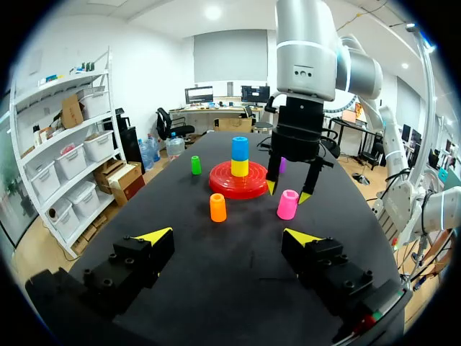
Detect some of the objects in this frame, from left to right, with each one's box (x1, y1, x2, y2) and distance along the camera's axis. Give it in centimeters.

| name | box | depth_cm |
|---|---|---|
| plastic water bottle | [138, 139, 154, 171] | 208.6 |
| black office chair | [156, 107, 195, 141] | 241.7 |
| plastic water bottle | [166, 133, 185, 161] | 213.0 |
| computer monitor | [185, 86, 213, 105] | 276.8 |
| red round plate | [209, 161, 268, 200] | 39.2 |
| orange cup | [210, 193, 227, 223] | 29.2 |
| yellow block | [231, 160, 249, 177] | 39.9 |
| blue block | [232, 137, 249, 161] | 37.1 |
| computer monitor | [241, 86, 270, 103] | 253.0 |
| pink cup | [277, 190, 299, 221] | 28.9 |

